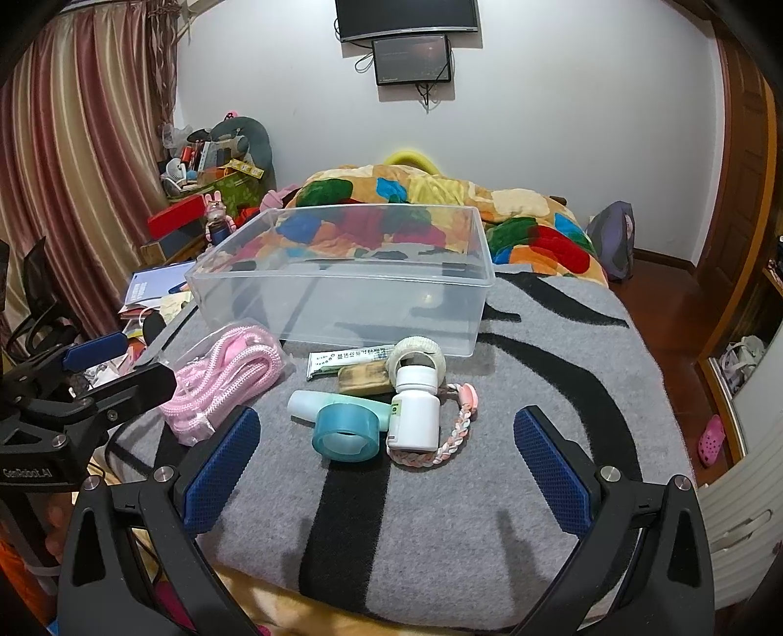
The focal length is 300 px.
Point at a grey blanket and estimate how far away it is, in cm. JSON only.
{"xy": [463, 544], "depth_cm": 12.5}
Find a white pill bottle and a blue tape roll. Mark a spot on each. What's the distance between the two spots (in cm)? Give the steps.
White pill bottle: at (414, 422), depth ≈ 16.0 cm
Blue tape roll: at (346, 429), depth ≈ 15.2 cm
Offset in the image plane ≈ 3.7 cm
Depth offset = 16.0 − 15.2 = 0.8 cm
Straight-line distance = √(offset in the image plane² + depth offset²) = √(3.7² + 0.8²) = 3.8 cm
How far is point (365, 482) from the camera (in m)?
0.16
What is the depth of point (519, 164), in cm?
140.2
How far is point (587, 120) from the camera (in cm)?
108.8
